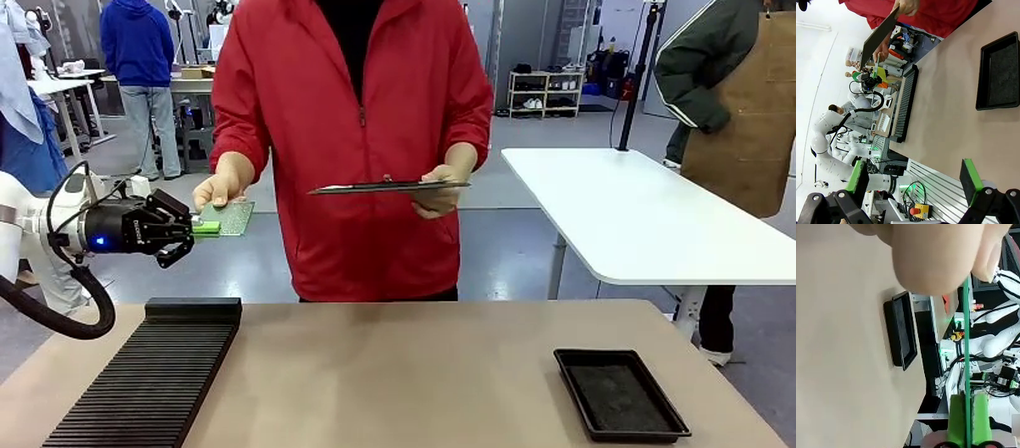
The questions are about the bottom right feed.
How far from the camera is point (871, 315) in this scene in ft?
2.204

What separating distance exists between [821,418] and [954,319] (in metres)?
2.196

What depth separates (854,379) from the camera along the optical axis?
0.567 metres

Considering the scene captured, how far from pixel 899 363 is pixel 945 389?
1.352 m

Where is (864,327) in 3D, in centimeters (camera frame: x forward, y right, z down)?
(63.3, -8.9, -1.8)

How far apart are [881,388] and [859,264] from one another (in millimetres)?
272

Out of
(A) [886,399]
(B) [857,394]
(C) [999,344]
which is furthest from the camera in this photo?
(C) [999,344]

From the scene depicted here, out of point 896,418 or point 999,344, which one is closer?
point 896,418

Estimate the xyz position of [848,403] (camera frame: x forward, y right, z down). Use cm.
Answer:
(53.2, -10.9, 11.8)

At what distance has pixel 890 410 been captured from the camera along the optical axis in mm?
720

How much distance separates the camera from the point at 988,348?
6.267ft

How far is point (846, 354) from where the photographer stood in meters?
0.545

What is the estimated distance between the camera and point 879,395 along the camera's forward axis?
0.668 meters

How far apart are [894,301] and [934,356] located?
120.6cm

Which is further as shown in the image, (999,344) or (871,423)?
(999,344)

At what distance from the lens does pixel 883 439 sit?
65.4 cm

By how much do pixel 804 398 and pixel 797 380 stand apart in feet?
0.092

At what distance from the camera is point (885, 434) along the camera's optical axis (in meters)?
0.669

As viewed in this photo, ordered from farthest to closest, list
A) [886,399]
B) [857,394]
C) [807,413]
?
[886,399], [857,394], [807,413]

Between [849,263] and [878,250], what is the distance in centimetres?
16.7

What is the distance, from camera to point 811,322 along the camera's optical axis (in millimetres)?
448

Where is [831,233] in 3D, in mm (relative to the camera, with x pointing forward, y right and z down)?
(511, -140, -177)
